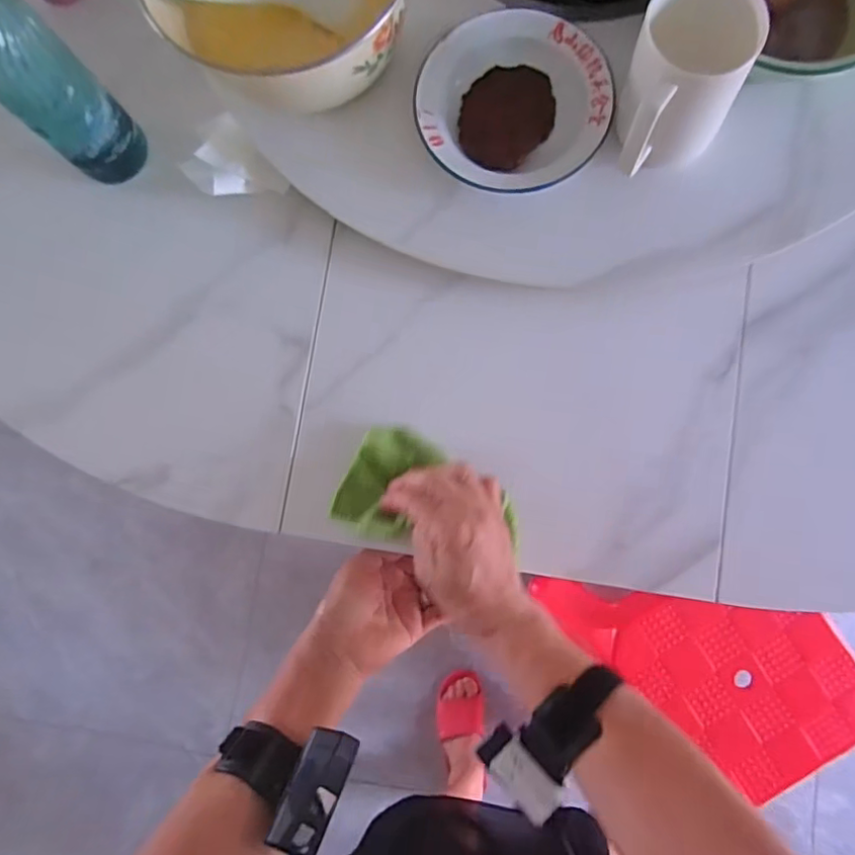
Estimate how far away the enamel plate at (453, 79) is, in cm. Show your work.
Opposite edges: (414, 101), (615, 101)
Physical size ≈ 16.3 cm
Size in the image = 615 - 414 = 201 px
Focal length ≈ 580 px
Distance from the camera = focal length · physical size / size in the image = 580 · 16.3 / 201 = 47.0 cm
